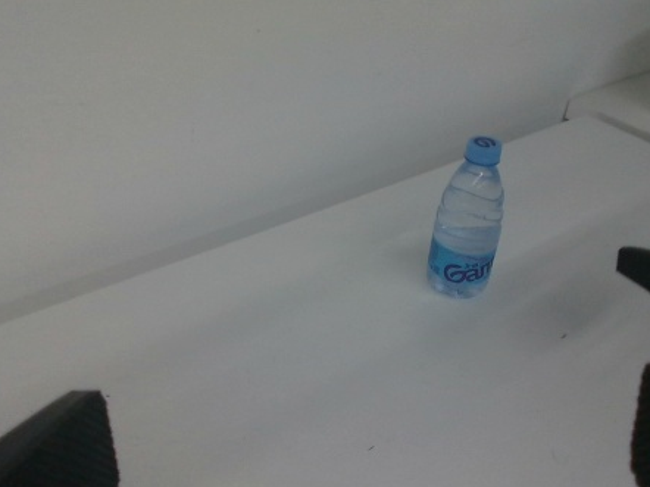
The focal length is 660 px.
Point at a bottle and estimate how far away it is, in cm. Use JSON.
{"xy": [468, 224], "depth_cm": 61.5}
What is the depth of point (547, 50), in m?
0.94
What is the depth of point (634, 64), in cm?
109.5
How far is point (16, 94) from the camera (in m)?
0.56
